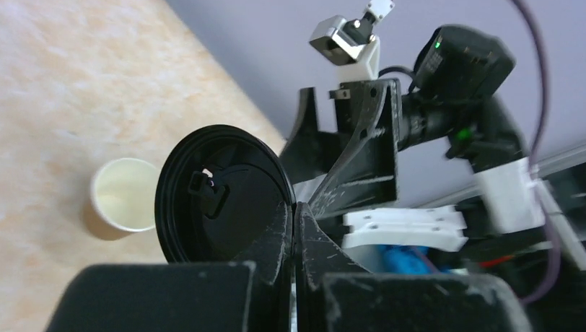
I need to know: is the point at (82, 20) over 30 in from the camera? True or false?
False
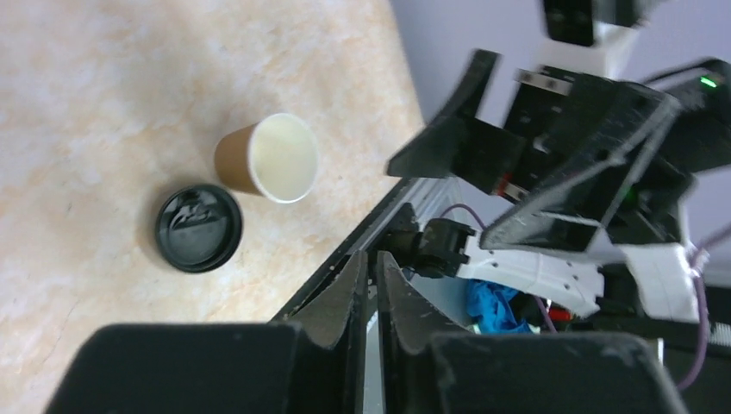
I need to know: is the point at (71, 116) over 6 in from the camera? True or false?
True
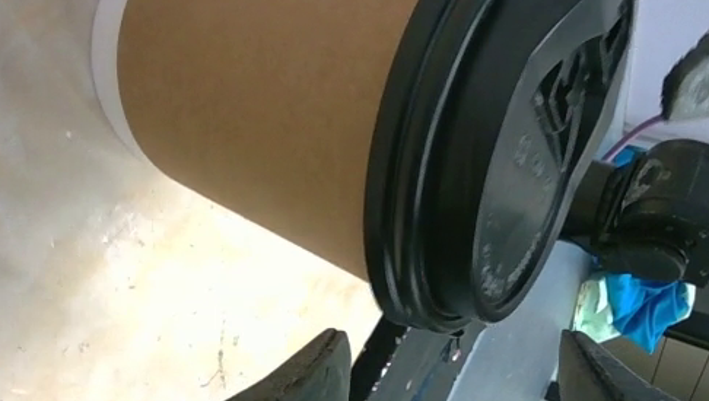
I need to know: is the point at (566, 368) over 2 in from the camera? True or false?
True
